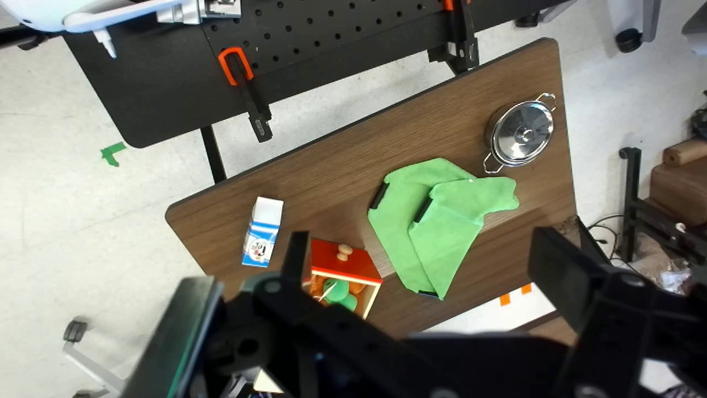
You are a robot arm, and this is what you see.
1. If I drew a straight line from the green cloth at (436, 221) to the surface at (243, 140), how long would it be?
86.0 centimetres
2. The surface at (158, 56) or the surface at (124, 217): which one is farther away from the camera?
the surface at (124, 217)
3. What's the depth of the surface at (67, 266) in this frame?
137.6 centimetres
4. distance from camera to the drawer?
62.6 centimetres
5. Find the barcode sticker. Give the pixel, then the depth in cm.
I can't see the barcode sticker here.
